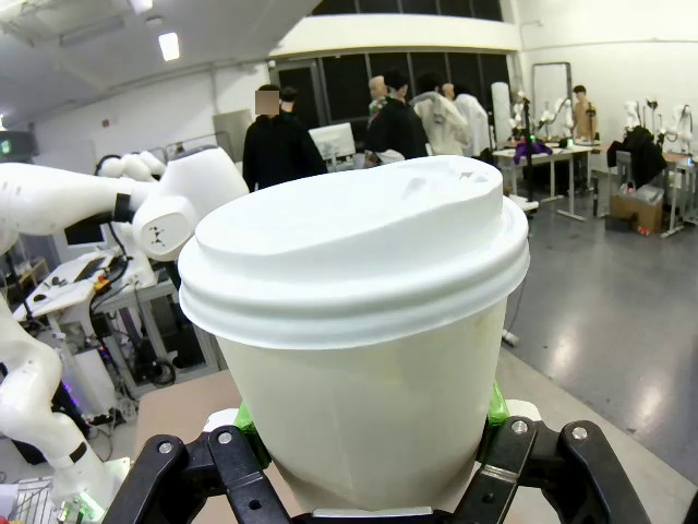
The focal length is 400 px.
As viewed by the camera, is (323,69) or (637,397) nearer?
(637,397)

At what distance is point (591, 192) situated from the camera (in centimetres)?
515.2

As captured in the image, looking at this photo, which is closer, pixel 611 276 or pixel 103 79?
pixel 611 276

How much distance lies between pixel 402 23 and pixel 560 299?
5.72m

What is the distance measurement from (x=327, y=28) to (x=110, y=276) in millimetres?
5485

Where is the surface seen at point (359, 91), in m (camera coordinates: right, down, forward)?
(0.178, -3.158, 6.547)

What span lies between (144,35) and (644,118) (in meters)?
6.08

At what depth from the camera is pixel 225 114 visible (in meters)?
5.79

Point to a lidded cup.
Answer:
(360,361)

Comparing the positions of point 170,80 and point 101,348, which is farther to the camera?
point 170,80

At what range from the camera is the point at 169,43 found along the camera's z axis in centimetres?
346.1

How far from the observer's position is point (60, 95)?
389.0 centimetres

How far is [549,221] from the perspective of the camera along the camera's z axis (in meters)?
4.30

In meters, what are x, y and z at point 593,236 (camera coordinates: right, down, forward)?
(2.612, -0.360, 3.684)

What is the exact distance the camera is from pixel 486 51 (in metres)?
6.89

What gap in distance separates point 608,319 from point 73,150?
22.946 feet

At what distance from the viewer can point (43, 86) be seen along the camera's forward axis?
3.17 m

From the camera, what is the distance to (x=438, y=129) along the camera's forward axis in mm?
3188
